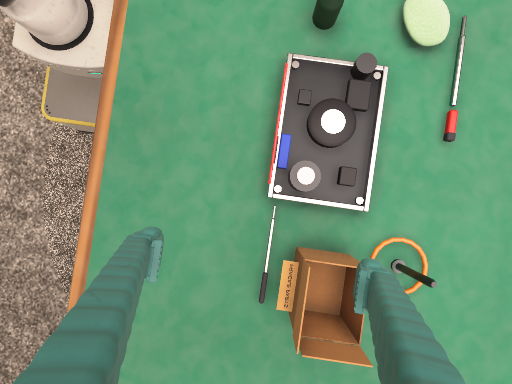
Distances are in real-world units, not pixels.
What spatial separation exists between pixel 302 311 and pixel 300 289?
4.9 centimetres

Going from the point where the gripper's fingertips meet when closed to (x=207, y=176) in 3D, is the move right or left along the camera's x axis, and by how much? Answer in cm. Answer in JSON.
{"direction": "left", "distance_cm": 11.2}

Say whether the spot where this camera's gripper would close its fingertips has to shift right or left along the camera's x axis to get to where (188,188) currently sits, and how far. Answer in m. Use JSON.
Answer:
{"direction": "left", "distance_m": 0.155}

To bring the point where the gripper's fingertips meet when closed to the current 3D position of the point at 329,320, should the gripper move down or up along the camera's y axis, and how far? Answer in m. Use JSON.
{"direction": "down", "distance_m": 0.196}

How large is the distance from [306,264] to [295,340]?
129 millimetres

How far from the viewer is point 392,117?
0.654m

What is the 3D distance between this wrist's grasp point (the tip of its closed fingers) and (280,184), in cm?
36.7

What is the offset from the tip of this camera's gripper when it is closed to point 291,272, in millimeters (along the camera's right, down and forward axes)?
(69, 88, 289)

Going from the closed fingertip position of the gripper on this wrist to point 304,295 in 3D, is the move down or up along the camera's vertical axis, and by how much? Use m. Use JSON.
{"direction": "down", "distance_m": 0.092}

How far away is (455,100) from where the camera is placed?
64.0 cm

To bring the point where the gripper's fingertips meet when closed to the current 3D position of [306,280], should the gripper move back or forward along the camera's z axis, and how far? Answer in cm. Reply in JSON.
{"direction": "forward", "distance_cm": 17.2}

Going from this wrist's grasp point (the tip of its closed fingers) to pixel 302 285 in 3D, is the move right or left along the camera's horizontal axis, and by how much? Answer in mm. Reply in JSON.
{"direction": "right", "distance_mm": 77}

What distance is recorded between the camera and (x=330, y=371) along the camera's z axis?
2.128 feet

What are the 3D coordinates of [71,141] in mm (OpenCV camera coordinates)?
(-925, -253, 1453)

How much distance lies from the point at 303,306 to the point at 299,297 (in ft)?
0.141

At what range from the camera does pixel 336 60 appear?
629mm

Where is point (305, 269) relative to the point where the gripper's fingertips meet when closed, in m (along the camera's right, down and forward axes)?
(0.081, 0.056, 0.194)

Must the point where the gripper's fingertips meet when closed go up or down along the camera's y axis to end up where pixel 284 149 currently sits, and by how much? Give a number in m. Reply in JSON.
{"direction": "up", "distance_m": 0.166}

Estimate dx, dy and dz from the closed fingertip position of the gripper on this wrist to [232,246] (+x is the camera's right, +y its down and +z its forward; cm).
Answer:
(-5.5, 4.9, 36.2)

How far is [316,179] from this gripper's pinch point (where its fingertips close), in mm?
340
